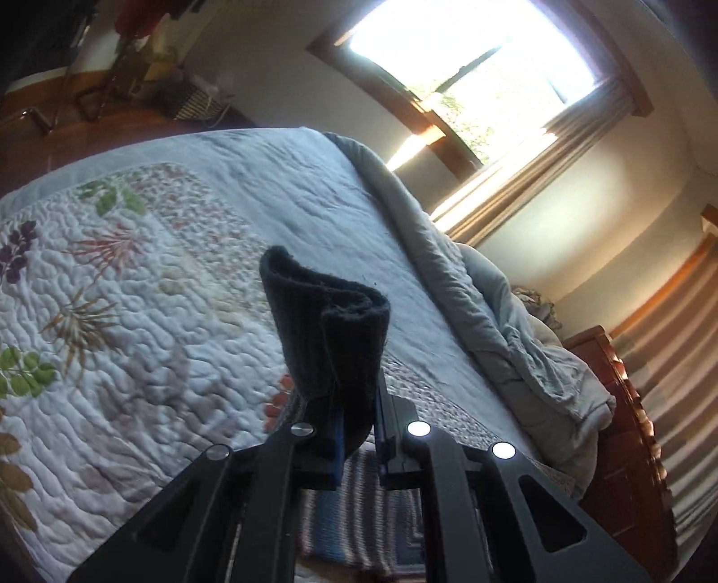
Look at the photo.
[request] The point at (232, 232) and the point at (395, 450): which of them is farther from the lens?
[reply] point at (232, 232)
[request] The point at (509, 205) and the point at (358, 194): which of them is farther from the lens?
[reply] point at (509, 205)
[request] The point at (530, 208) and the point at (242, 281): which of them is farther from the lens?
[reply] point at (530, 208)
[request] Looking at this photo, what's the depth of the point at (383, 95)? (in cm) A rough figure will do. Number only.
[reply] 137
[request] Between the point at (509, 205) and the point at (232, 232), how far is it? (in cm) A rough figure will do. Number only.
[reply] 163
